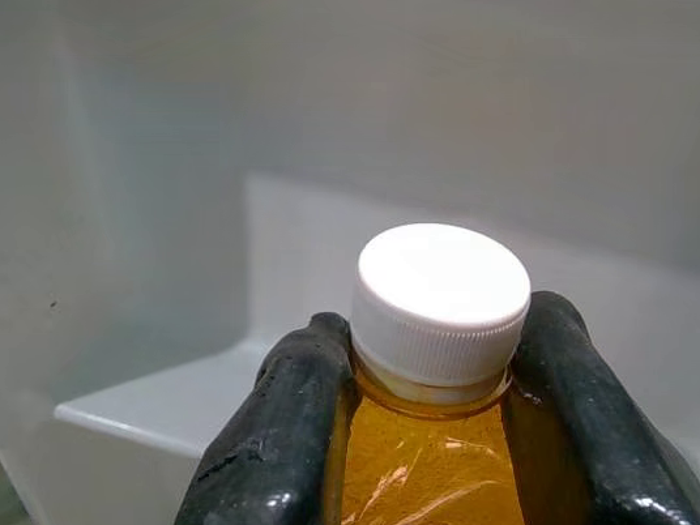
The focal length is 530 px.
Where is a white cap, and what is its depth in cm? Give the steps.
Pixel: (440, 299)
Opposite edges: (353, 296), (524, 315)
Span in pixels = sqrt((524 - 353)**2 + (315 - 296)**2) = 172 px
Real span ~ 2.5 cm
Distance from the camera = focal length * real span / span in pixels = 530 * 2.5 / 172 = 7.7 cm
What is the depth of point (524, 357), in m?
0.079
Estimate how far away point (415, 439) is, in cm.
8.7
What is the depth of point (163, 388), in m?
0.239
